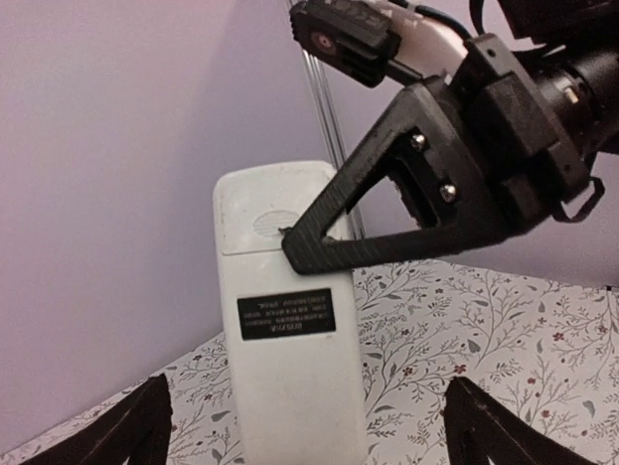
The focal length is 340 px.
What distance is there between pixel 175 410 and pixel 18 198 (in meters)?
0.445

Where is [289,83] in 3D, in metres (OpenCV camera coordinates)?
(-0.047, -0.357, 0.761)

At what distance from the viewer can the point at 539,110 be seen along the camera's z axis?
0.087 metres

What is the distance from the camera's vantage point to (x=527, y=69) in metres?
0.123

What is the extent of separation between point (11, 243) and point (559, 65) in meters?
0.700

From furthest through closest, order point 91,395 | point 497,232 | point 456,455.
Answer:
point 91,395
point 497,232
point 456,455

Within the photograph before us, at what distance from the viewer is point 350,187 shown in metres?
0.121

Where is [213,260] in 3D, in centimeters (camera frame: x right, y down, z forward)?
(-19.7, 5.8, 67.5)

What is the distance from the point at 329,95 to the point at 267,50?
19.7cm

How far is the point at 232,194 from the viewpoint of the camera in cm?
13.5

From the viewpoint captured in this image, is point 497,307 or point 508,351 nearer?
point 508,351

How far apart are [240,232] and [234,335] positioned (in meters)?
0.040

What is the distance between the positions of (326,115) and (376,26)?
2.391ft

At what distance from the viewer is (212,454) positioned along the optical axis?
0.381m

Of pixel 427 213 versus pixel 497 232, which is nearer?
pixel 497 232

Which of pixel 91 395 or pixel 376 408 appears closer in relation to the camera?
pixel 376 408

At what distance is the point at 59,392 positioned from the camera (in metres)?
0.472

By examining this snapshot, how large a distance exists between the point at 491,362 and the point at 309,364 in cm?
40.3

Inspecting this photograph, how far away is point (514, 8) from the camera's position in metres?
0.120

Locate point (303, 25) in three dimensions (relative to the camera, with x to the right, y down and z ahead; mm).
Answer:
(-3, -101, 145)

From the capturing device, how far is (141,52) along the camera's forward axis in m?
0.532

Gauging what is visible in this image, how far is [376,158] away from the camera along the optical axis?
11.9 cm

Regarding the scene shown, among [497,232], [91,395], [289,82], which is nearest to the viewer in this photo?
[497,232]
